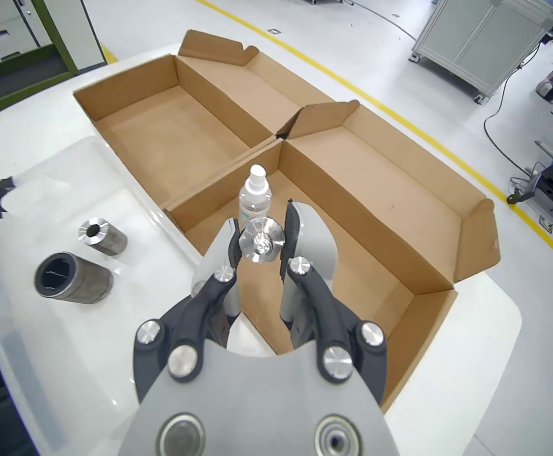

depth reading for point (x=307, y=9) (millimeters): 2367
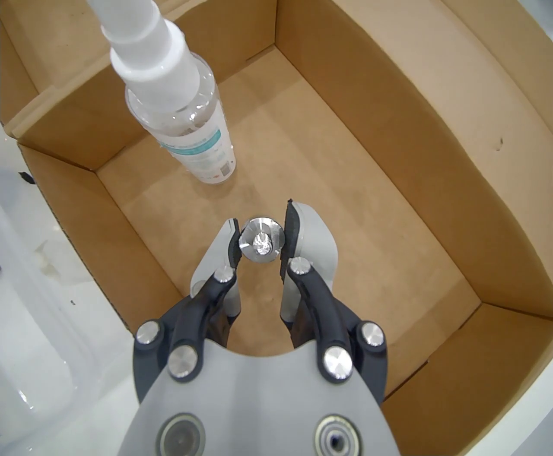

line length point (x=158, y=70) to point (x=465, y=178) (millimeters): 177
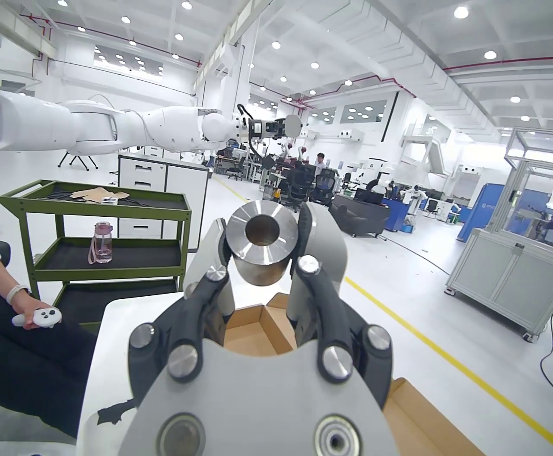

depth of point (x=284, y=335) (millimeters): 538
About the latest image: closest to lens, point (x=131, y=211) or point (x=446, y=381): point (x=131, y=211)
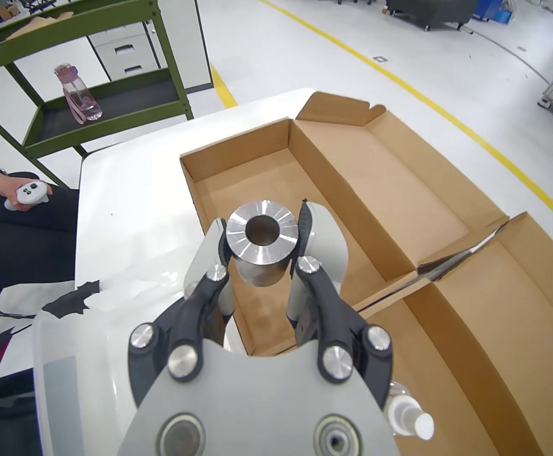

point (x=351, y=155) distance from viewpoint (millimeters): 348
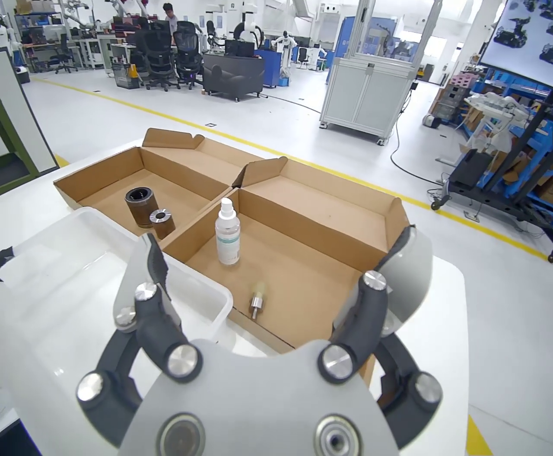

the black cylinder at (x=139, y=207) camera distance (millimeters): 391
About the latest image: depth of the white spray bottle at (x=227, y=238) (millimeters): 330
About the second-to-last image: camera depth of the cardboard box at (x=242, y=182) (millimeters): 389
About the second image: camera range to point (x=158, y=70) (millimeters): 65
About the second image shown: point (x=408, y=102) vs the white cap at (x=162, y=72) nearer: white cap at (x=162, y=72)
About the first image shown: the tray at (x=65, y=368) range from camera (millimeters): 228
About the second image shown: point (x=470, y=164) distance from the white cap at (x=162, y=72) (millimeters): 169
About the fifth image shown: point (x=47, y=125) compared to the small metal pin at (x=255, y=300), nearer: small metal pin at (x=255, y=300)
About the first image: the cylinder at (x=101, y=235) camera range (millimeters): 256
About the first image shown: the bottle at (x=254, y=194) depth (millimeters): 227
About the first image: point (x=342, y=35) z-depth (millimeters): 2092
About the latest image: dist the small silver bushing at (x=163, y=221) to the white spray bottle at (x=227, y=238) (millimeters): 141
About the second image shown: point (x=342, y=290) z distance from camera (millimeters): 171
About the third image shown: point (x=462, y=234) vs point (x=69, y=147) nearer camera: point (x=69, y=147)
